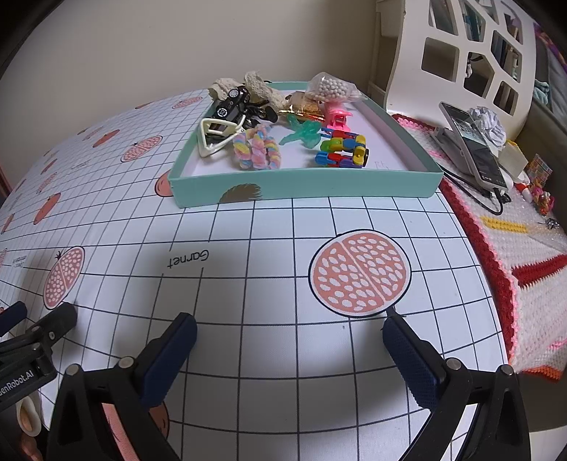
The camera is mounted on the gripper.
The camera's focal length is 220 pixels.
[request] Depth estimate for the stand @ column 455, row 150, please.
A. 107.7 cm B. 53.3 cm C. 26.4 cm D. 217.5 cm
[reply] C
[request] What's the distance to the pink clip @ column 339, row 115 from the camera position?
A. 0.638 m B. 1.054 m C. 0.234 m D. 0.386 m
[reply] C
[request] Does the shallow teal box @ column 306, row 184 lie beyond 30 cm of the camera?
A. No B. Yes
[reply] A
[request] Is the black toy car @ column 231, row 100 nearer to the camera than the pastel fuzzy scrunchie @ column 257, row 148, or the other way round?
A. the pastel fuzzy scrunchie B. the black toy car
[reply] A
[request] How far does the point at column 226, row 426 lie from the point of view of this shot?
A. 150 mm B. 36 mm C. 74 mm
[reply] C
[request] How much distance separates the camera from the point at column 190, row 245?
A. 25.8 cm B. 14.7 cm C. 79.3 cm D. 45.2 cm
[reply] B
